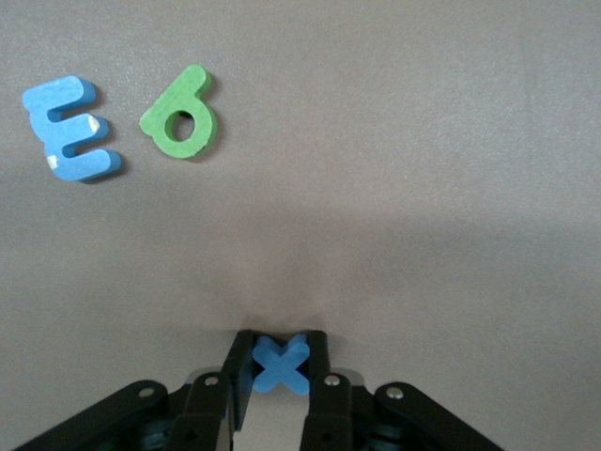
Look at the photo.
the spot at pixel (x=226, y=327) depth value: 16 centimeters.
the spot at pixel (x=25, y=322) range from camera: 16 centimeters.
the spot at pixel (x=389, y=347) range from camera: 16 centimeters.
